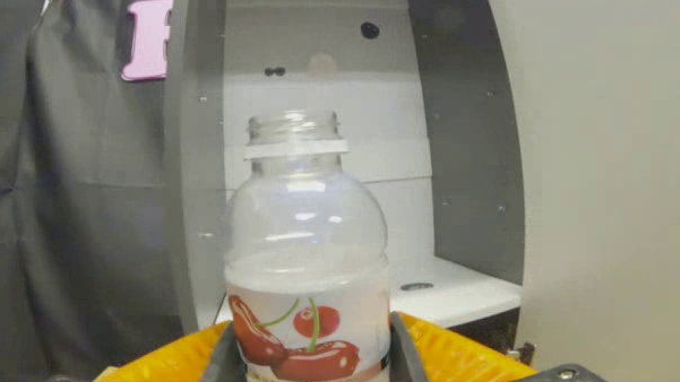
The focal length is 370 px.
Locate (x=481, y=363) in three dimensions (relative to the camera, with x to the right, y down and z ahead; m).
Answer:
(0.049, 0.069, 0.106)

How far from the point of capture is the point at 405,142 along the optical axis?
63.9cm

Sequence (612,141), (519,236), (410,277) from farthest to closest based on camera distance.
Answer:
(410,277) → (519,236) → (612,141)

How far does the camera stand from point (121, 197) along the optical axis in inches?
32.66

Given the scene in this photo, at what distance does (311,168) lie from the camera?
117mm

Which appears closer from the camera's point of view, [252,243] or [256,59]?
[252,243]

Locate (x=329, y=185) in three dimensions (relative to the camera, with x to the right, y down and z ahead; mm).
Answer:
(-3, -2, 116)

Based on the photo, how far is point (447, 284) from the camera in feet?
1.615

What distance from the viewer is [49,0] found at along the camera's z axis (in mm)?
811

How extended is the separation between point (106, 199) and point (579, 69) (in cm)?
101.6

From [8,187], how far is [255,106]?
2.601ft

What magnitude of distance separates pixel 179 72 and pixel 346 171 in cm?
37.7

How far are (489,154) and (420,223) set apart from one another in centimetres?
23.4

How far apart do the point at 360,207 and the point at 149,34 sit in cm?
115.8

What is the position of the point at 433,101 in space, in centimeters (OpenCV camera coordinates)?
(16.7, -17.3, 59.9)

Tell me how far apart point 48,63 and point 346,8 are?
0.941m

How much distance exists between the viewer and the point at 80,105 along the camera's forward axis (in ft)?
2.715

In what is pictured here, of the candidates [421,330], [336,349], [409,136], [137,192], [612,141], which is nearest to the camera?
[336,349]

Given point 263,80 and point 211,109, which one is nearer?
point 211,109

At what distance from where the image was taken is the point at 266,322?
0.340ft

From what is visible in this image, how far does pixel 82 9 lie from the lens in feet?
2.808

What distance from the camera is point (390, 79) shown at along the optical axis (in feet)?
2.075

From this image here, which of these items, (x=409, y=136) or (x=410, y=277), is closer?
(x=410, y=277)
